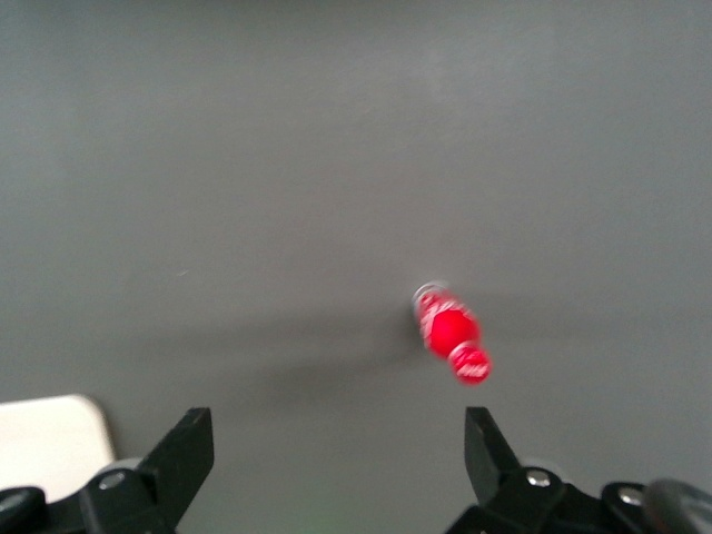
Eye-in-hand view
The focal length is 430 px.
Input: Depth estimate for pixel (587, 154), please. (Unit: inches) Number only.
Output: 19.2
Input: Depth estimate for pixel (528, 358), please. (Unit: inches) Number only.
Output: 21.0
Input: Depth estimate for pixel (76, 122), please. (Unit: inches) Number only.
Output: 18.4
Input: Depth estimate for pixel (276, 376), please. (Unit: inches) Number only.
Output: 20.9
Input: Depth estimate for pixel (354, 460), please. (Unit: inches) Number only.
Output: 21.8
